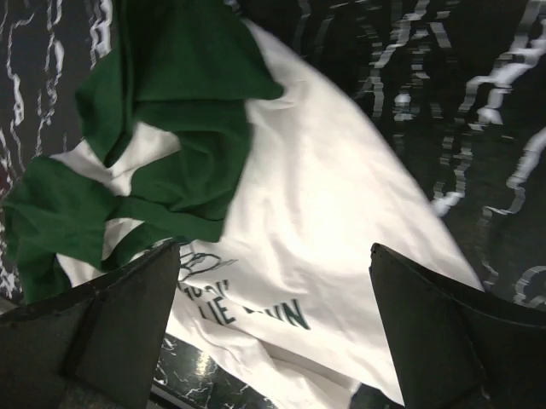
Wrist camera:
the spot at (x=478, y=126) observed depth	9in.
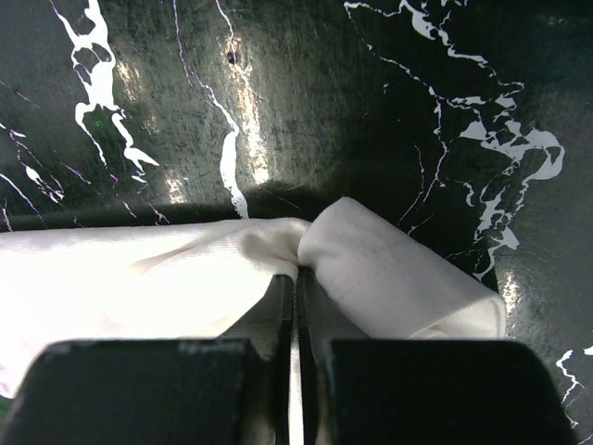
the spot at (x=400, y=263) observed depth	5in.
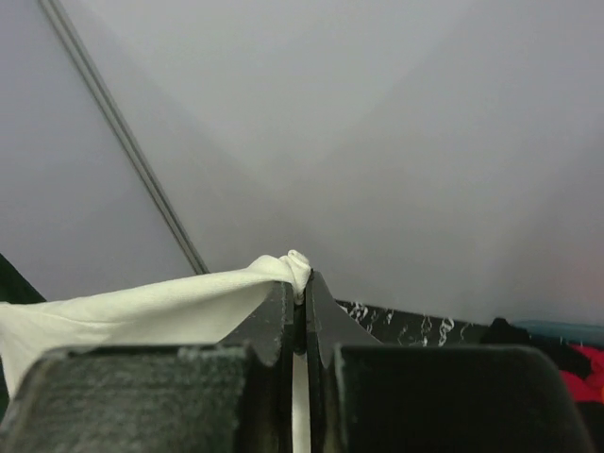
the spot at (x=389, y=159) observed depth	26in.
